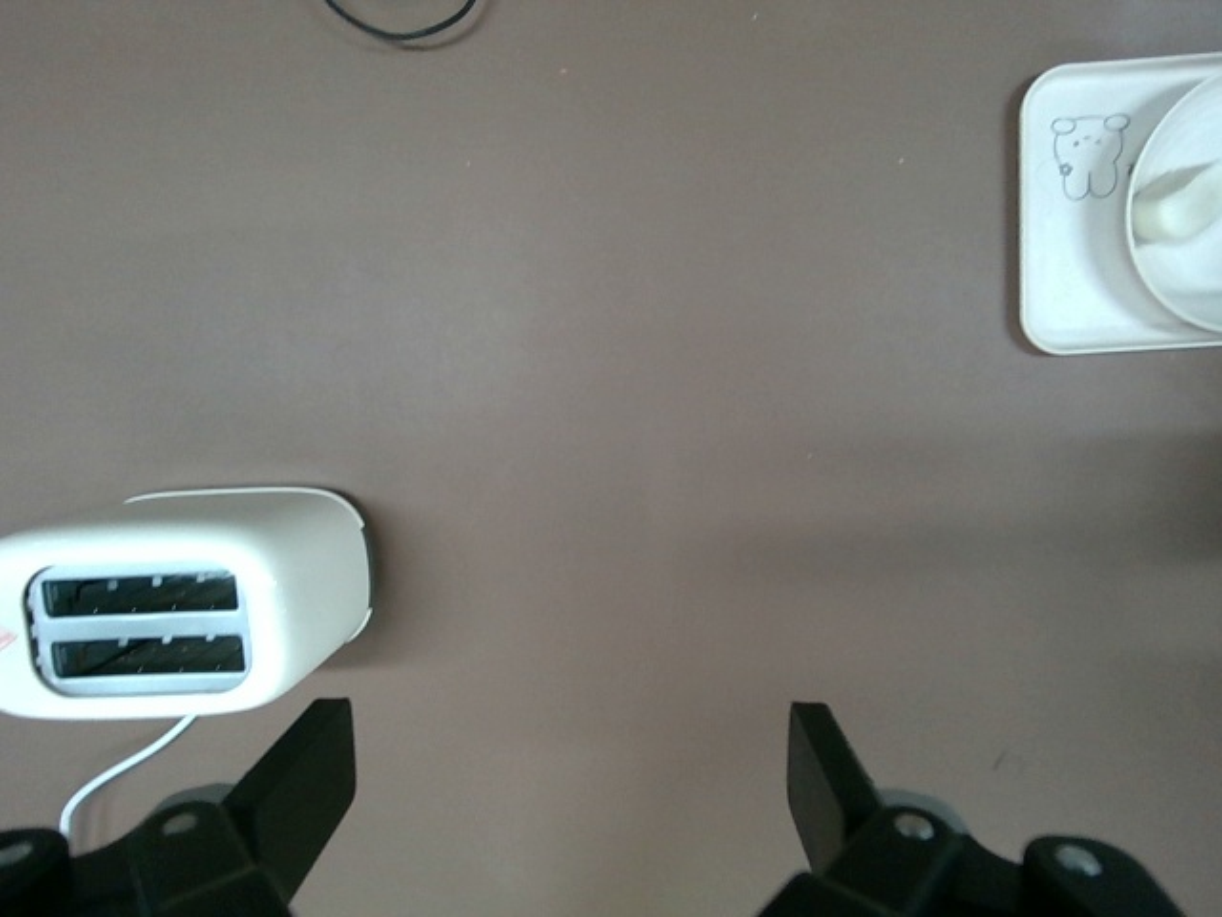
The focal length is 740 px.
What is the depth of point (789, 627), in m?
0.63
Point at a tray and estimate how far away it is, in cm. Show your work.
Location: (1089, 119)
Endpoints: (1120, 62), (1120, 350)
Apparent span = 350 - 62 = 288 px
True span ≈ 22.1 cm
Depth = focal length * true span / apparent span = 740 * 22.1 / 288 = 56.8 cm
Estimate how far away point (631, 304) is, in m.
0.60
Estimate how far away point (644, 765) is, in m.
0.64
